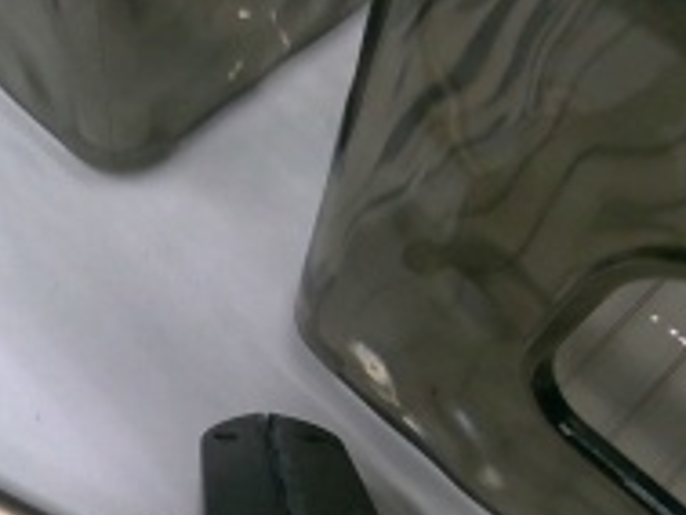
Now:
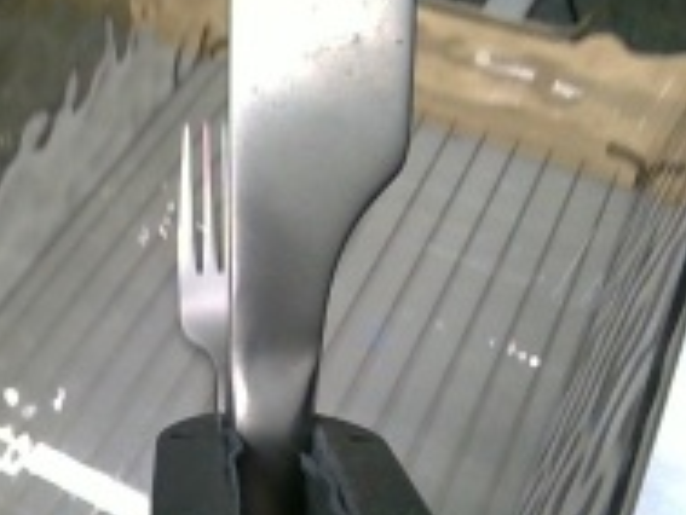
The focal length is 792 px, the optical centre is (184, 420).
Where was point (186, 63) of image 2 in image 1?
out of view
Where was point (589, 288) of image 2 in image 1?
out of view
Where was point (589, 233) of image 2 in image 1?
out of view
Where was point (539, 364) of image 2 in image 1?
out of view
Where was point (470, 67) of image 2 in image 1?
out of view
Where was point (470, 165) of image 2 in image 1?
out of view
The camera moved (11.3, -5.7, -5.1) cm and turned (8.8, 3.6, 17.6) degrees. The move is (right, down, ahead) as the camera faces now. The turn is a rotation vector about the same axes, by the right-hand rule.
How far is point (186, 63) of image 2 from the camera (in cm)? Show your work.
Match in image 1: out of view, so can't triangulate
Depth by eye ≈ 26.7 cm
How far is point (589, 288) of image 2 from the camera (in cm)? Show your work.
Match in image 1: out of view, so can't triangulate
Depth by eye ≈ 21.7 cm
